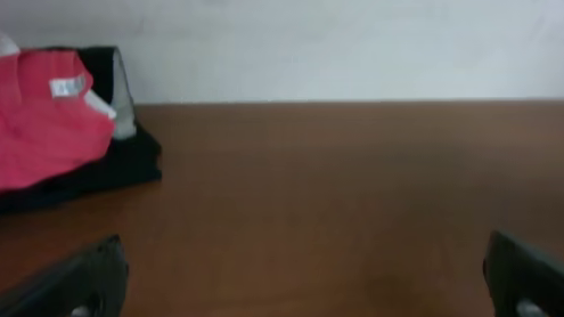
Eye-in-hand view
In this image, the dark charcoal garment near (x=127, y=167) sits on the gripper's left.
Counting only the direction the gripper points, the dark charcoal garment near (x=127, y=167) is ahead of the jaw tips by 28 cm.
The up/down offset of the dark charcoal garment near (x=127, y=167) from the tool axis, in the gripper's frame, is 16 cm down.
